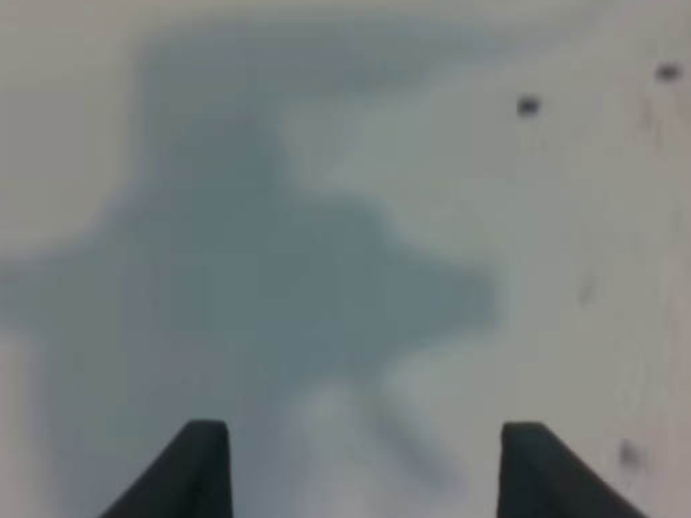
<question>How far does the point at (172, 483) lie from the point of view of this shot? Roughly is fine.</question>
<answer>0.10 meters.</answer>
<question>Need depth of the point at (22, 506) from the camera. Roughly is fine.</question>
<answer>0.26 meters.</answer>
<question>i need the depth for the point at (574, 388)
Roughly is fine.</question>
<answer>0.26 meters.</answer>
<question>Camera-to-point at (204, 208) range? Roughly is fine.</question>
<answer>0.28 meters.</answer>
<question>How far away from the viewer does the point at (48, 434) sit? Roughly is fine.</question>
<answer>0.26 meters.</answer>
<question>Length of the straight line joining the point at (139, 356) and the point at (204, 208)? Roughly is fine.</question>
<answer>0.05 meters.</answer>
